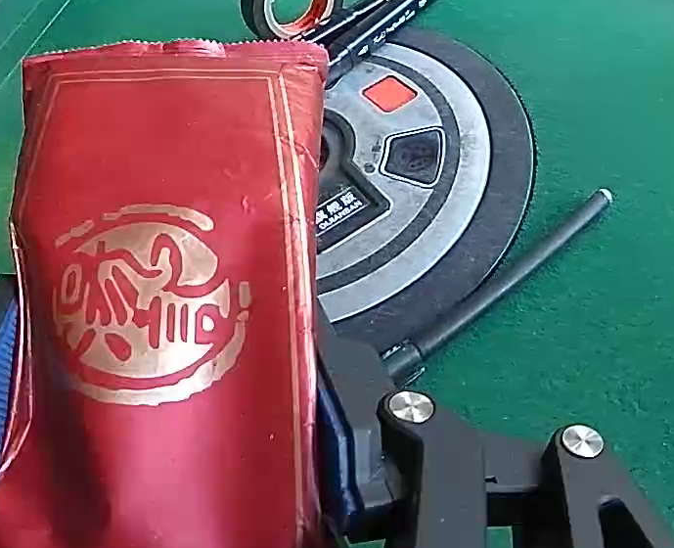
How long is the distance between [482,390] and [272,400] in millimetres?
127

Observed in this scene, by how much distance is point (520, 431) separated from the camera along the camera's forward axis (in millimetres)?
188

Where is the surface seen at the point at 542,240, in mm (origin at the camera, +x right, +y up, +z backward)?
(80, 9, -224)

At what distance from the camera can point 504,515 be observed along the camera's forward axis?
0.281 feet

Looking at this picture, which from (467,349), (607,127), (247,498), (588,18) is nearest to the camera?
(247,498)

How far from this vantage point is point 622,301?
0.204 meters

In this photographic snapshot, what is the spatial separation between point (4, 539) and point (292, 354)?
2.09 inches

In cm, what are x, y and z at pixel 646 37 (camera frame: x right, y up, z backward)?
(17.4, 10.9, -27.7)

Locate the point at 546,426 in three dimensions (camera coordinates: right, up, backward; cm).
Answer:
(7.1, -5.1, -18.7)

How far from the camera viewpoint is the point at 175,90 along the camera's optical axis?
0.317 feet

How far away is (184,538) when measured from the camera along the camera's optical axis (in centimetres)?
8.0

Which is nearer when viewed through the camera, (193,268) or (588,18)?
(193,268)

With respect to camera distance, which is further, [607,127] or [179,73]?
[607,127]

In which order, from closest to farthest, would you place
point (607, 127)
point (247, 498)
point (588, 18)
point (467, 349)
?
1. point (247, 498)
2. point (467, 349)
3. point (607, 127)
4. point (588, 18)

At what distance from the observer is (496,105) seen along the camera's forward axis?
0.897ft

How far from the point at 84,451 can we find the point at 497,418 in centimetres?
14.4

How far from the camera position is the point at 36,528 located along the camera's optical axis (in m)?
0.078

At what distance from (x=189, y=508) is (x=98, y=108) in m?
0.067

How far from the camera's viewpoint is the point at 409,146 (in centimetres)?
27.0

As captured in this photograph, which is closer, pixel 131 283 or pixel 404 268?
pixel 131 283

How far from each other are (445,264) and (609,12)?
188mm

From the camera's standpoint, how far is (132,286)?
3.43 inches

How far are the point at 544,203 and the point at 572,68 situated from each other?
0.088 metres
